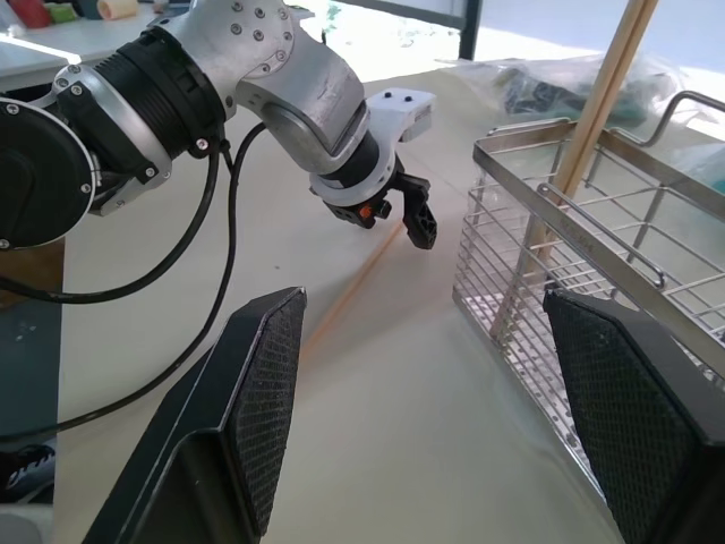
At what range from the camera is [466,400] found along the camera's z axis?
0.960 ft

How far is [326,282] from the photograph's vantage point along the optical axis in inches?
15.03

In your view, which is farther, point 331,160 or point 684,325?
point 331,160

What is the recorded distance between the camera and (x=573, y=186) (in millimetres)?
273

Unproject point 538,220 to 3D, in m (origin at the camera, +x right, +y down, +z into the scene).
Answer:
(0.095, -0.026, 0.232)

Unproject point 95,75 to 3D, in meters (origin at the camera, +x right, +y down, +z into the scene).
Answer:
(-0.123, -0.092, 0.209)

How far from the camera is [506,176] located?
9.66 inches

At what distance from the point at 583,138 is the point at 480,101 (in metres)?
0.472

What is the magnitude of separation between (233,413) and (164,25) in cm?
23.2

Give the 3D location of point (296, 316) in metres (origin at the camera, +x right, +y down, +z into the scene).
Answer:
(-0.013, 0.010, 0.095)

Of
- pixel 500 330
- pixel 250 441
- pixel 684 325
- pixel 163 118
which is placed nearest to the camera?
pixel 250 441

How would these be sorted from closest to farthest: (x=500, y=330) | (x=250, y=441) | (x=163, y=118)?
(x=250, y=441), (x=163, y=118), (x=500, y=330)

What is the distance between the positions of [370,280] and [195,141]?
19.1 centimetres

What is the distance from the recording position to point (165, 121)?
0.225 meters

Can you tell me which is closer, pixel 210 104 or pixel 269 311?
pixel 269 311

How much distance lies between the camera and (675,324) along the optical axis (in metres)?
0.164

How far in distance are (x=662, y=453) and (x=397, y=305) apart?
29.9cm

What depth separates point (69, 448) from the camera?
0.274 m

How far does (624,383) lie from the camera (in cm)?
7.0

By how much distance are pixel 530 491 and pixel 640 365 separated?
0.217m

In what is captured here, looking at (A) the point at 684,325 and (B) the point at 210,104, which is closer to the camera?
(A) the point at 684,325

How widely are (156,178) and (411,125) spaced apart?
190 millimetres

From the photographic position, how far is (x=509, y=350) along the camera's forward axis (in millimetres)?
315
